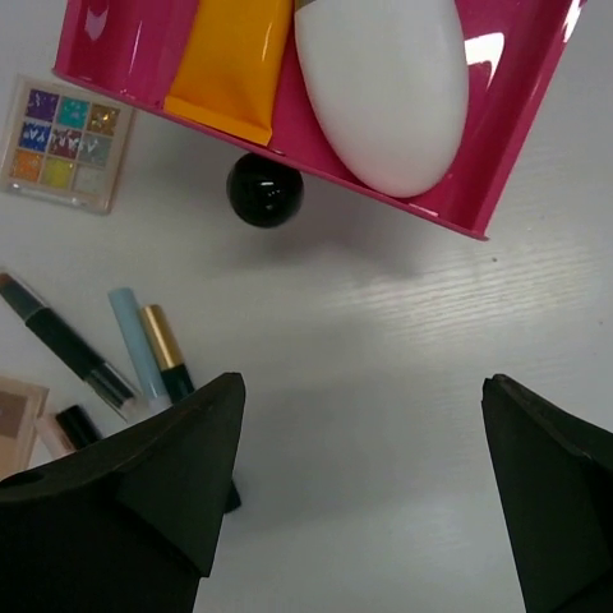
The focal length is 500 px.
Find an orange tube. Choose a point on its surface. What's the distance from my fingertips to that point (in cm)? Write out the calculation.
Where the fingertips would meet: at (362, 385), depth: about 14.9 cm
Orange tube: at (229, 64), depth: about 19.7 cm
Forward = object depth - fingertip depth = 19.7 - 14.9 = 4.8 cm
Right of the fingertips: about -5.4 cm
Down from the fingertips: about -12.0 cm
Straight-line distance = sqrt(forward^2 + right^2 + down^2) = sqrt(4.8^2 + (-5.4)^2 + (-12.0)^2) = 14.0 cm
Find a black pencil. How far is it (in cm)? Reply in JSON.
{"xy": [63, 335], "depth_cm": 29.6}
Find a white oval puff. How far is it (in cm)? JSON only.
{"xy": [382, 96], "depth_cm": 18.5}
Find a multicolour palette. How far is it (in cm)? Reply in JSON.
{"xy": [60, 143], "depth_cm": 30.7}
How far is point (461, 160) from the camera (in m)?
0.205
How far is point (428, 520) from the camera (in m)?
0.306
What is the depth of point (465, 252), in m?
0.314
